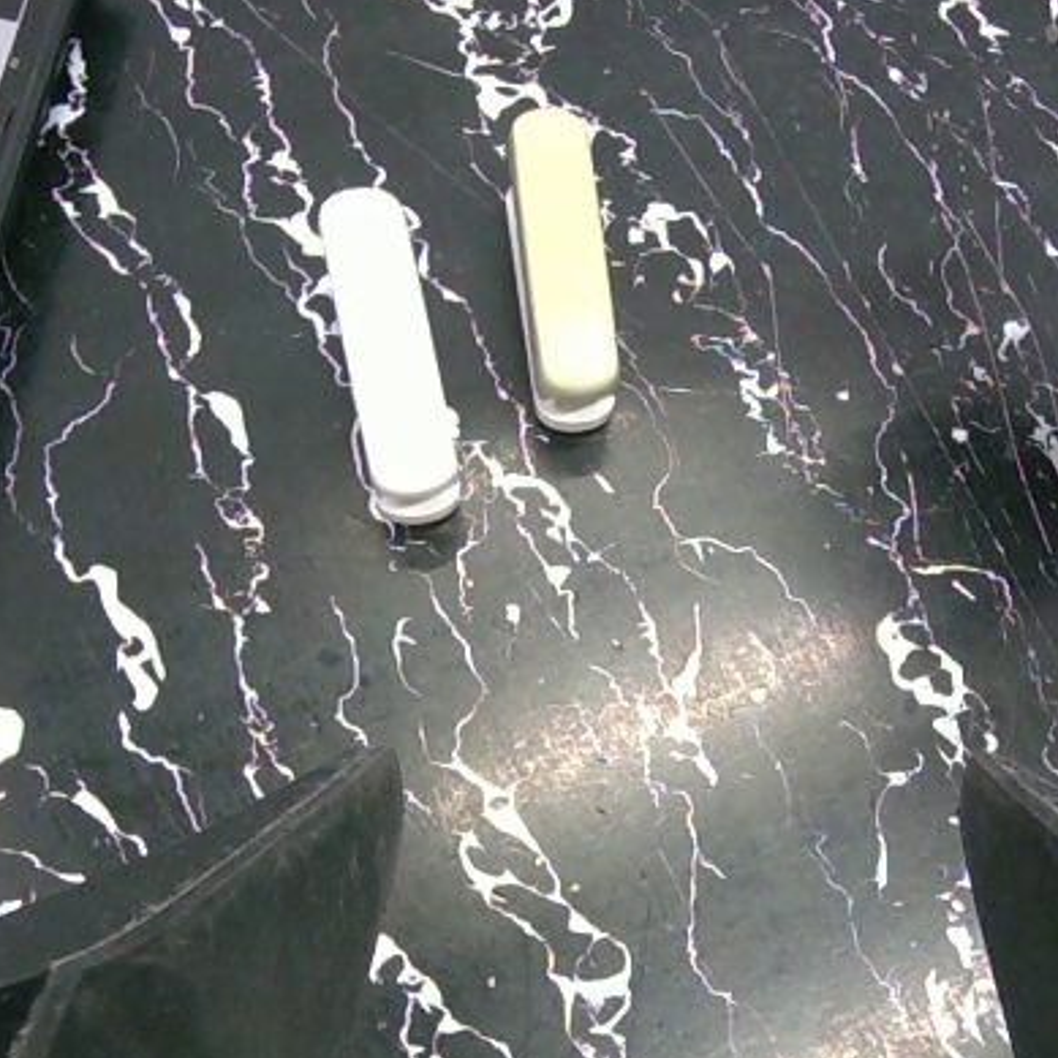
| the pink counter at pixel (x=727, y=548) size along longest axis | Pink counter not found |
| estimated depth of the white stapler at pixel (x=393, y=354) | 34.3 centimeters |
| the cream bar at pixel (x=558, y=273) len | 11.2 centimeters |
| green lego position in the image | No green lego visible |
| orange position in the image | Not in frame |
